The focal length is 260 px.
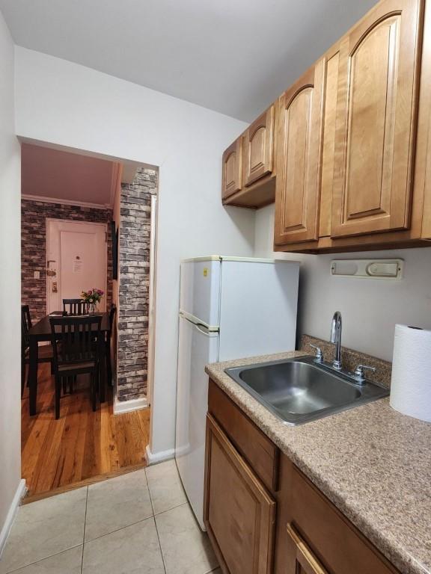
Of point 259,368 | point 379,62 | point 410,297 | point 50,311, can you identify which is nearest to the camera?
point 379,62

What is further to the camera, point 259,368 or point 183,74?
point 183,74

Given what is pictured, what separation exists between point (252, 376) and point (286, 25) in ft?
5.32

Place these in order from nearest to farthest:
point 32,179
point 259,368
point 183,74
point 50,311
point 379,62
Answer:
point 379,62 < point 259,368 < point 183,74 < point 32,179 < point 50,311

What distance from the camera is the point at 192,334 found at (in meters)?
1.53

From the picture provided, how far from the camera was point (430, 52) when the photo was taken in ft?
2.28

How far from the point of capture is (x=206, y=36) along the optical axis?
4.14 feet

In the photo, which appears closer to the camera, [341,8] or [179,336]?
[341,8]

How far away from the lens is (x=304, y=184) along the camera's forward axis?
1.10 meters

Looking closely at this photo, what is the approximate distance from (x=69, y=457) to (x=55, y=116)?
7.39 feet

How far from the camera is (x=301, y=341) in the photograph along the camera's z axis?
1572 millimetres

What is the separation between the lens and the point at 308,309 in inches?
61.6

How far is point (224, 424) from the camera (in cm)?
112

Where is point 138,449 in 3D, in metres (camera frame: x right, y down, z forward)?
(-0.60, 1.27, 2.03)

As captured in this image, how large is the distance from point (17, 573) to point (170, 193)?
6.86ft

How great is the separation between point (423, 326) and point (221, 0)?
155 centimetres

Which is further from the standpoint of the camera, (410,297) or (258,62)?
(258,62)

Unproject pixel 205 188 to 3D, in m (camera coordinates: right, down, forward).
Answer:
(-0.07, -0.70, 1.86)

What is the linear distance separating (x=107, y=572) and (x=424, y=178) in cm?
196

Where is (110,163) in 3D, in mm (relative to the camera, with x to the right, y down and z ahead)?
(-1186, -1397, 2943)

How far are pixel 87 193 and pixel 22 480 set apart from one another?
3686 millimetres

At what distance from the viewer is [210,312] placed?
4.29ft

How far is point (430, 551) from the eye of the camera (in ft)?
1.43
